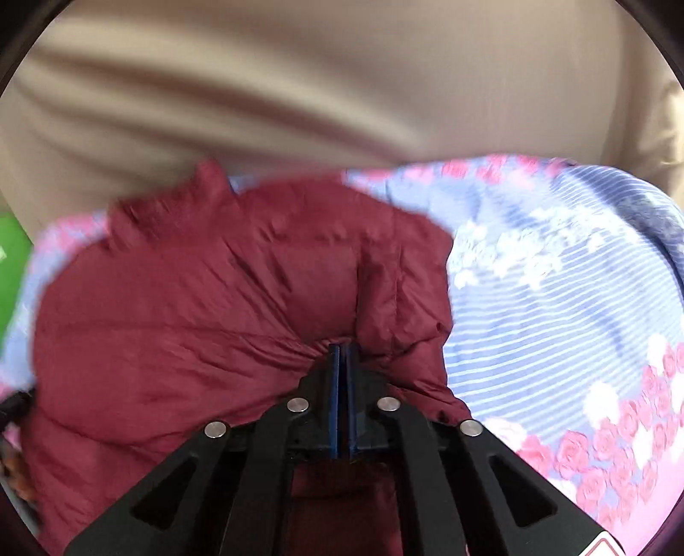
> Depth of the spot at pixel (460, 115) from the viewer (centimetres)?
about 21 centimetres
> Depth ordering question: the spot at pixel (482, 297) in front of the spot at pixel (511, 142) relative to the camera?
yep
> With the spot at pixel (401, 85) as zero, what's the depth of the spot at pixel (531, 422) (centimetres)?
about -7 centimetres
